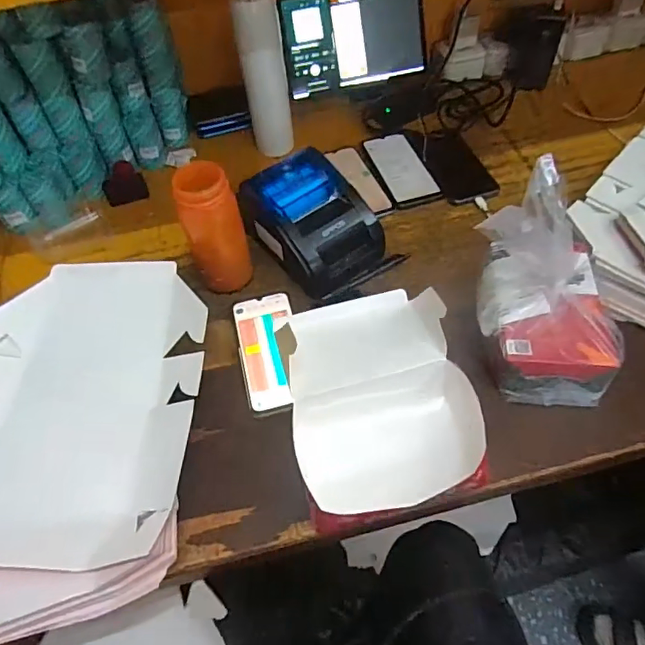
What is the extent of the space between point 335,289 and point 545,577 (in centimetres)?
82.5

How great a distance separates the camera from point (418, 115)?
91.2cm

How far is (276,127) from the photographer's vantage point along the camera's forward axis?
81.7 centimetres

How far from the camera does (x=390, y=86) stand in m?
0.910

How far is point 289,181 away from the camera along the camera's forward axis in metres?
0.680

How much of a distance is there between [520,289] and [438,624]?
0.372 meters

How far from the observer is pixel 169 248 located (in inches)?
28.84

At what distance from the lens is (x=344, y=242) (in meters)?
0.664

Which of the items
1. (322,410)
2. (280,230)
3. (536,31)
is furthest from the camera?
(536,31)

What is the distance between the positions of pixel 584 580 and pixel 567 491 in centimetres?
20.4

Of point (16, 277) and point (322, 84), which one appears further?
point (322, 84)

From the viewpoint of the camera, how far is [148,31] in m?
0.752

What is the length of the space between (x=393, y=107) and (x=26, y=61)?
0.583 m

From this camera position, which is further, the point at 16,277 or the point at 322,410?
the point at 16,277

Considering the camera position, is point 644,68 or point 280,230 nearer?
point 280,230

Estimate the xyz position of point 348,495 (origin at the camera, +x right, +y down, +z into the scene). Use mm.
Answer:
(23, 155, 470)

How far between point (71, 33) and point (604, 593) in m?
1.404

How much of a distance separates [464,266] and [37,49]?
0.659 meters

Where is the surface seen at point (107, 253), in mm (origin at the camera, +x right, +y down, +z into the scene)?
(-326, -104, 770)

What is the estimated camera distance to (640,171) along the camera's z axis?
0.738 meters

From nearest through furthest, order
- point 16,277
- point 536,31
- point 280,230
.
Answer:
point 280,230 → point 16,277 → point 536,31

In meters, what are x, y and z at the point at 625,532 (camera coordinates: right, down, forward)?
(0.638, 0.440, 1.111)

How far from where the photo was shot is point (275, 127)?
815 mm
